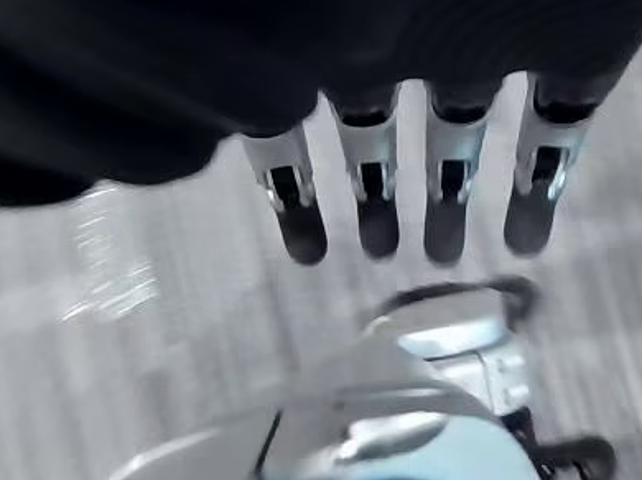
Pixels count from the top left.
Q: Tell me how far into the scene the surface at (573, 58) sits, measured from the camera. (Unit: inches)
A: 3.6 inches
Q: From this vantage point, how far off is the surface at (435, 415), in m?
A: 0.163 meters
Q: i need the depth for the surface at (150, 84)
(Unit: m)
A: 0.078 meters
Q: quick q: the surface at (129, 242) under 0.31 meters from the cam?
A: no
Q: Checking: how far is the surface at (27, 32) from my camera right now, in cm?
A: 6.8 centimeters
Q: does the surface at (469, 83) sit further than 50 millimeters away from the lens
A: yes
